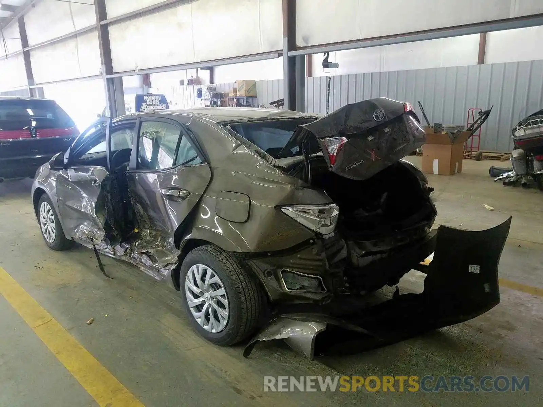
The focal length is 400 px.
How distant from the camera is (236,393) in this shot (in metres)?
2.17

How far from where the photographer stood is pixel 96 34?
11367 mm

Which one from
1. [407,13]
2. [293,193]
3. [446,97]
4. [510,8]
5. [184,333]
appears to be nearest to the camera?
[293,193]

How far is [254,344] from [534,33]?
43.0 ft

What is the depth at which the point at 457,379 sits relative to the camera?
2.27 meters

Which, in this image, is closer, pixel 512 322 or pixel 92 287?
pixel 512 322

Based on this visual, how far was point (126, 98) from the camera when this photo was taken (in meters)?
19.2

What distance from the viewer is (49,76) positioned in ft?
48.0

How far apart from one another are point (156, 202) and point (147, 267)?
575mm

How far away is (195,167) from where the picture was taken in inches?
103

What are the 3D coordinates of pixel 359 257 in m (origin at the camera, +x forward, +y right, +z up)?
(2.36, 0.51, -0.32)

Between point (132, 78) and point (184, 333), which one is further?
point (132, 78)

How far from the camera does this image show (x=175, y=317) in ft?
9.80

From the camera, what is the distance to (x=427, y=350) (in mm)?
2537

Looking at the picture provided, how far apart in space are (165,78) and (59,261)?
18.5 meters

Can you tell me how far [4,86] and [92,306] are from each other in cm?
2041

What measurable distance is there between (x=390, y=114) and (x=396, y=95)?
37.4 ft

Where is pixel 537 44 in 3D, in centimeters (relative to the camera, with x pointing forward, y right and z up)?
(1150, 757, 452)

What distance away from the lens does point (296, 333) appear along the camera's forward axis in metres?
2.16

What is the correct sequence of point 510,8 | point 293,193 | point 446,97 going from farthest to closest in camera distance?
point 446,97
point 510,8
point 293,193

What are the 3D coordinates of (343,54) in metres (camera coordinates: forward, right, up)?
(15.04, 2.70, 5.55)

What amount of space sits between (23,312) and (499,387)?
3.30 m
